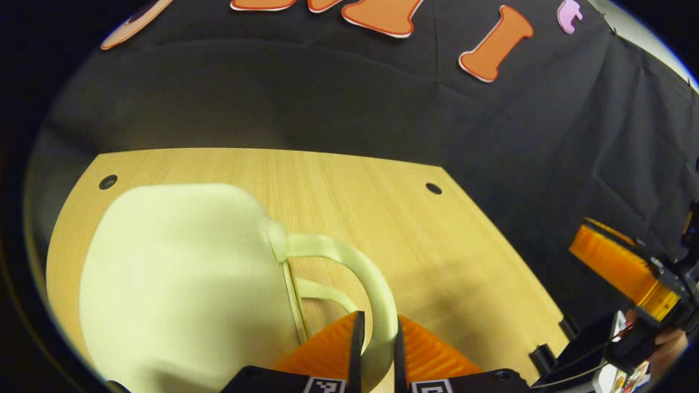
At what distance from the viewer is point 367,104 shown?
56.9cm

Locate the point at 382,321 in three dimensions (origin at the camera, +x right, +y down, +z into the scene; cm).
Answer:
(1.7, 8.0, 11.4)

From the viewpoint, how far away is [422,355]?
0.272ft

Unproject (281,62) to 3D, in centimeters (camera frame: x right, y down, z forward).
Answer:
(-15.3, -32.2, 41.0)

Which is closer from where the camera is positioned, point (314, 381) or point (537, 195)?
point (314, 381)

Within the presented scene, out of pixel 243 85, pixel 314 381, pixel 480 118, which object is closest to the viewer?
pixel 314 381

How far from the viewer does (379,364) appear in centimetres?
9.5

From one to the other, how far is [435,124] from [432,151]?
0.09 metres

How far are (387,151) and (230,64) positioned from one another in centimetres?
50.0

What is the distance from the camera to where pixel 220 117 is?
1.524ft

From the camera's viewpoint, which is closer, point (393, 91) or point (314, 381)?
point (314, 381)

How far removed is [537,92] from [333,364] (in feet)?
2.76

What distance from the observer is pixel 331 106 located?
0.54 m

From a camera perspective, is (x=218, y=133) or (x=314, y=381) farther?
(x=218, y=133)

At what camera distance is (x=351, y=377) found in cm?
6.8

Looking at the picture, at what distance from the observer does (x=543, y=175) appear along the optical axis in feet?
1.88

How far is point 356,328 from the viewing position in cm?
11.4

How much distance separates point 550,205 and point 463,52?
644 mm

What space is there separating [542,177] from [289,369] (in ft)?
2.76

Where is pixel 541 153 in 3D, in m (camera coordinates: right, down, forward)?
(0.615, -0.179, 0.574)

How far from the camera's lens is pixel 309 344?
9.6 cm

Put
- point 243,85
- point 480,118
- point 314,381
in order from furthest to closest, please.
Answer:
1. point 480,118
2. point 243,85
3. point 314,381

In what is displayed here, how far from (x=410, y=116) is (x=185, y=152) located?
1.988 ft
